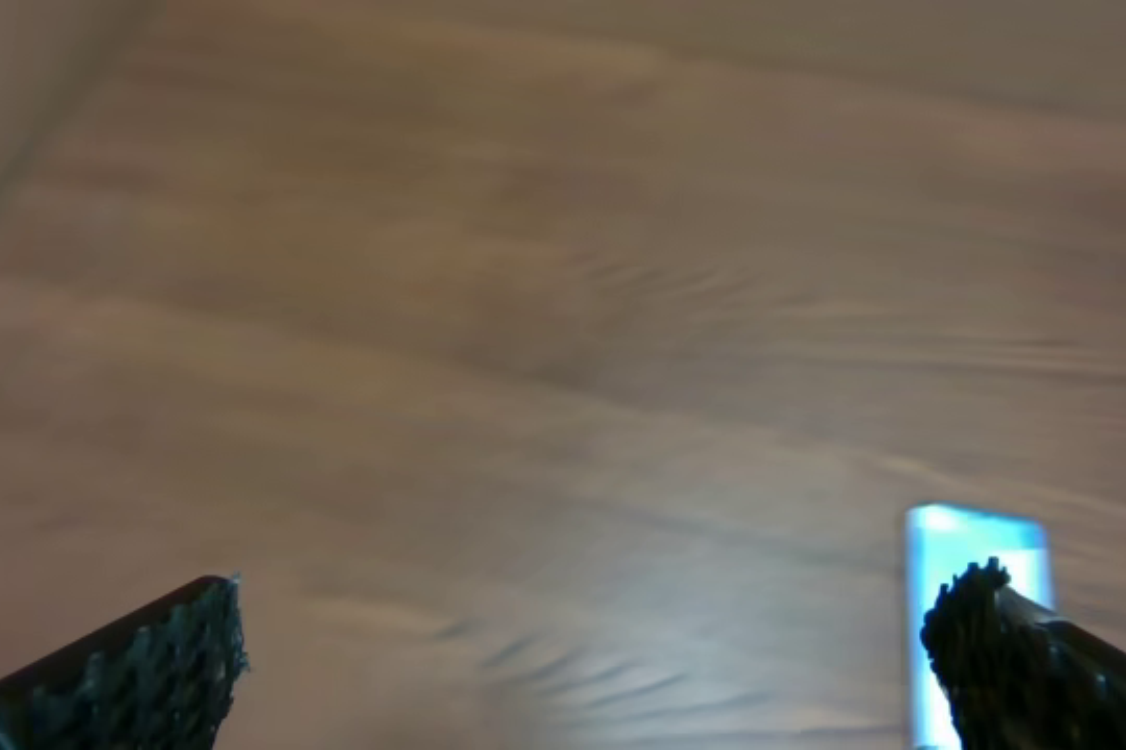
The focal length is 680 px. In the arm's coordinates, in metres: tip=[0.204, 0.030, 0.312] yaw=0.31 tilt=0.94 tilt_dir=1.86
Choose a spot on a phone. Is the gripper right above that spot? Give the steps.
Phone: at (958, 534)
Where the gripper would land: (551, 699)
Gap right in the picture ≈ 0.253 m
Gap up in the picture ≈ 0.093 m
Picture right, in the arm's axes = (cos(yaw), sin(yaw)) = (cos(0.31), sin(0.31)) = (0.952, 0.305)
Picture up, in the arm's axes = (-sin(yaw), cos(yaw)) = (-0.305, 0.952)
Move = gap right · picture right + gap up · picture up = 0.253 · (0.952, 0.305) + 0.093 · (-0.305, 0.952) = (0.212, 0.166) m
Target = tip + move = (0.204, 0.030) + (0.212, 0.166) = (0.416, 0.196) m
Distance to move = √(0.212² + 0.166²) = 0.269 m
Lined up (within 0.02 m)? 0.269 ≥ 0.02, so no
